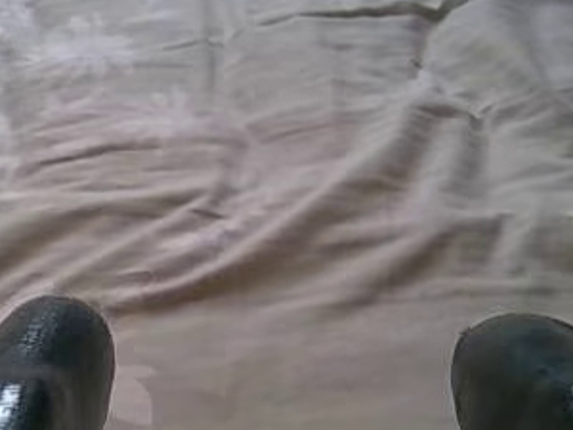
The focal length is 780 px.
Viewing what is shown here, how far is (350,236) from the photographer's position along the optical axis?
1.310 ft

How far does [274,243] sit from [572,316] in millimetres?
146

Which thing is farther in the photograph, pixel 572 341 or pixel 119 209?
pixel 119 209

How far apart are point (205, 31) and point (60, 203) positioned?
200 mm

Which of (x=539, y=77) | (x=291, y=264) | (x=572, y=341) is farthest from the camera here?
(x=539, y=77)

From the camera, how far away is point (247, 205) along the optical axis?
41.8 cm

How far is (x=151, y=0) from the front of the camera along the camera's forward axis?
0.60 meters

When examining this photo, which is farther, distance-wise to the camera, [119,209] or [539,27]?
[539,27]

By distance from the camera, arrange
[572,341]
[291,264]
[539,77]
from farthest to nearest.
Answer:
[539,77], [291,264], [572,341]

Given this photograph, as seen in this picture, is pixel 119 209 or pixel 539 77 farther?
pixel 539 77

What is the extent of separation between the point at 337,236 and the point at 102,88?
20.6cm

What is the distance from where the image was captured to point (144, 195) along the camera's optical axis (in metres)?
0.42

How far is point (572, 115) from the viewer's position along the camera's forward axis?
48.1 cm

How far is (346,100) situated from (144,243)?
0.17 m

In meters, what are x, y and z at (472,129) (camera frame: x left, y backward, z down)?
(-0.108, -0.472, -0.050)

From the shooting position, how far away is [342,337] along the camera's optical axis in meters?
0.35

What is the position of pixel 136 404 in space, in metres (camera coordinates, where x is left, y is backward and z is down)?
(0.065, -0.318, 0.081)

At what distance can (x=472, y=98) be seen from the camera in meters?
0.50

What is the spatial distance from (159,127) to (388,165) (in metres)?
0.14

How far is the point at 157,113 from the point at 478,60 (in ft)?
0.70

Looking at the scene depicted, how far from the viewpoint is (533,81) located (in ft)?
1.67

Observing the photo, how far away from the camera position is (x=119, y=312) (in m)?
0.36

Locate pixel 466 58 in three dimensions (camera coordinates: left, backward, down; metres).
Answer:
(-0.117, -0.531, -0.102)
